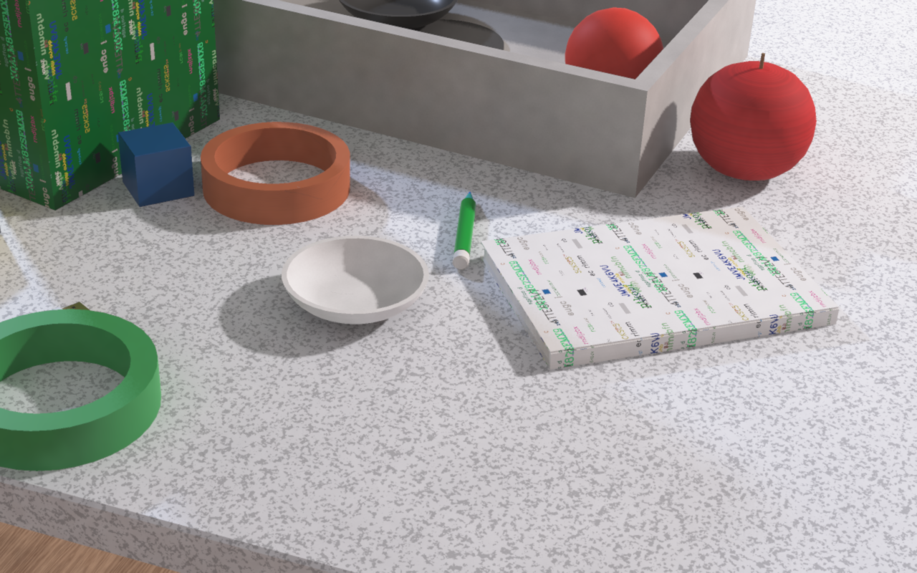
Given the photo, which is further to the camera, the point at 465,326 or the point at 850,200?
the point at 850,200

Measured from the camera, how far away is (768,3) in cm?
122.9

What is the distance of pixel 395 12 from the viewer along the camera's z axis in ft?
3.782

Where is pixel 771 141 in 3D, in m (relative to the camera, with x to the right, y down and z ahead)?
(0.197, -0.091, 0.913)

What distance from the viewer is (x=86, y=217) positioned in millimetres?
887

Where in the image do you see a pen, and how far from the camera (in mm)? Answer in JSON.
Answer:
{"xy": [464, 233], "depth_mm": 869}

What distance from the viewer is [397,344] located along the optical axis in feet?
2.575

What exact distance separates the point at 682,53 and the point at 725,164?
7.9cm

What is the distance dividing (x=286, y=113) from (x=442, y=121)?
4.73 inches

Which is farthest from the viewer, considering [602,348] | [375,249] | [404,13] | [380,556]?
[404,13]

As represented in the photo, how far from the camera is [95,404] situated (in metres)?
0.692

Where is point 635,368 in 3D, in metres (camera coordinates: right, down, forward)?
(0.094, 0.044, 0.774)

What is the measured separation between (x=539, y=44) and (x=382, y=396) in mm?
467

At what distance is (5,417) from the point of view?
26.84 inches

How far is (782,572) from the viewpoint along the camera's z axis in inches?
25.46

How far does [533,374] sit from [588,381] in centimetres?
2.9

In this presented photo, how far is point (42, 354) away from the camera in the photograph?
2.479ft

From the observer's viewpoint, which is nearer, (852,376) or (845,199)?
(852,376)
